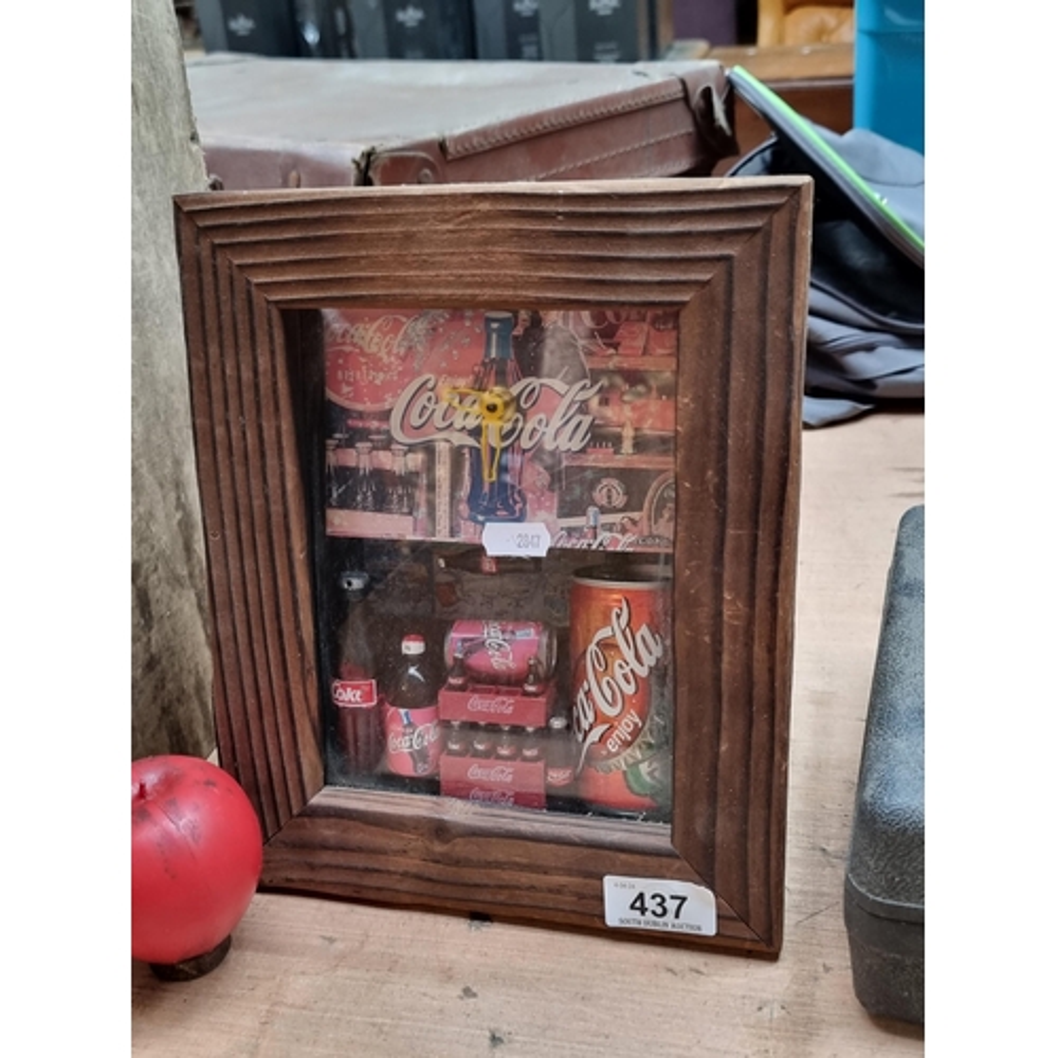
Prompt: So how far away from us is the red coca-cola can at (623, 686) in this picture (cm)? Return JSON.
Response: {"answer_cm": 78.5}

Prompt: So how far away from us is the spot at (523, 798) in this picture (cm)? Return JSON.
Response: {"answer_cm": 80.4}

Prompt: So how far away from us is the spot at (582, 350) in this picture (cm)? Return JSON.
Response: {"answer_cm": 75.3}

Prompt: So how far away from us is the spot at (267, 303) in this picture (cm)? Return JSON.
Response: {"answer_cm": 76.1}

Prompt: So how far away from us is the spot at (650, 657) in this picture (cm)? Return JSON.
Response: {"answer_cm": 77.7}

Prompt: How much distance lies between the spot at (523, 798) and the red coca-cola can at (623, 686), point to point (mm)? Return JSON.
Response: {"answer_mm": 68}

